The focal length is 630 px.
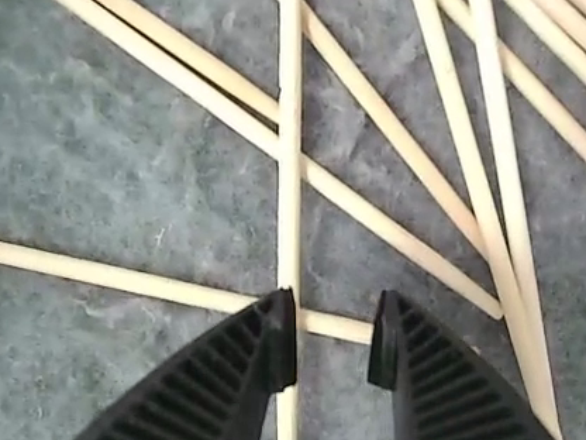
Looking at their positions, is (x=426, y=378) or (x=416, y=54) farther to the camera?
(x=416, y=54)

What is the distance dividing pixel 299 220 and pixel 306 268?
14 mm

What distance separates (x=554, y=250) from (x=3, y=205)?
15.1cm

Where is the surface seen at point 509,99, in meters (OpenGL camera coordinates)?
(0.060, 0.034, -0.173)

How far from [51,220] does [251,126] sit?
0.059 metres

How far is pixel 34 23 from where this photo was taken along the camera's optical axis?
175mm

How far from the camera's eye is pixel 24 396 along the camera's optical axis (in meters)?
0.178

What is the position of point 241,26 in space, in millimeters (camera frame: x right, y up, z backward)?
(-14, 53, -174)

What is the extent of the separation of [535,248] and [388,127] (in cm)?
5.4

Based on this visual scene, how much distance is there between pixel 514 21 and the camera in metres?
0.173

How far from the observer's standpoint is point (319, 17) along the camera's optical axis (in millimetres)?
174

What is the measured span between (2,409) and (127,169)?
0.072m

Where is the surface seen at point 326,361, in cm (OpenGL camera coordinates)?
(0.9, -3.9, -17.5)

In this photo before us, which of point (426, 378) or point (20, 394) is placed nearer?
point (426, 378)

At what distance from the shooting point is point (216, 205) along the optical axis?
0.574 feet

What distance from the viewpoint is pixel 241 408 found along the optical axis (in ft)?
0.333

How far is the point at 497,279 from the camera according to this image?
0.170 m

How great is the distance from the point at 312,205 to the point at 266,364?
6.5cm

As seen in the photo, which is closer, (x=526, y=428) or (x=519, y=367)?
(x=526, y=428)

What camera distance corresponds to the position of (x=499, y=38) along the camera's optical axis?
172mm

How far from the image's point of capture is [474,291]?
17.3cm
